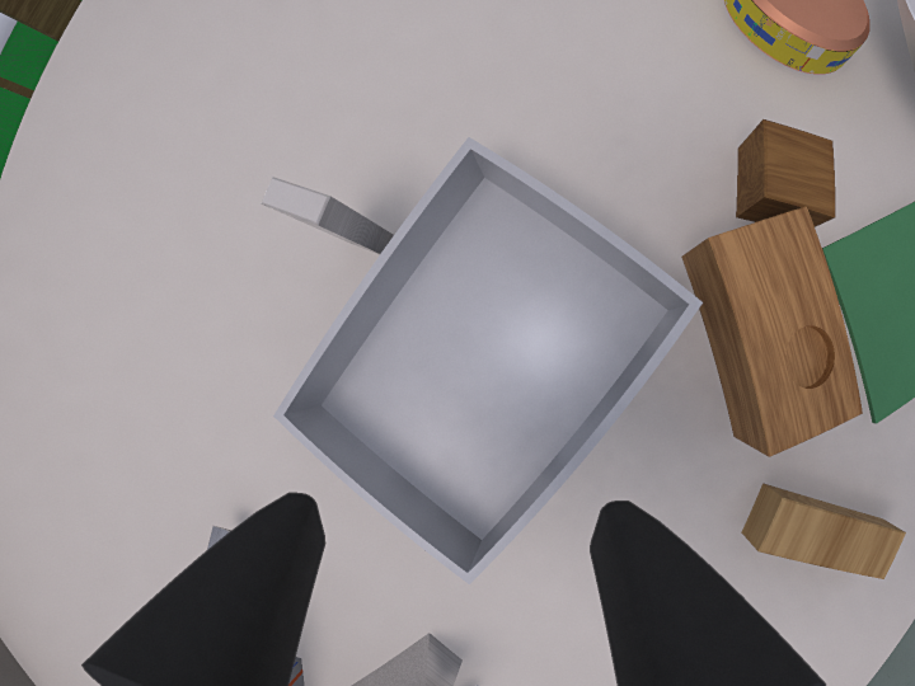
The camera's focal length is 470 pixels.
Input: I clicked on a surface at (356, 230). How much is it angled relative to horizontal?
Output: 90 degrees
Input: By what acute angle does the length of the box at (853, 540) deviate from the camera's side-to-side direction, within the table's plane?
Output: 18 degrees
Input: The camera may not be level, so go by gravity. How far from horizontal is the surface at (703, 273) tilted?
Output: 90 degrees
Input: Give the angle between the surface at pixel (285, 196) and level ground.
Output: 0 degrees
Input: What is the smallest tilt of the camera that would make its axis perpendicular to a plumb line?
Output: 78 degrees
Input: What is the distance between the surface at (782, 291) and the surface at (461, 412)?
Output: 14.9 cm
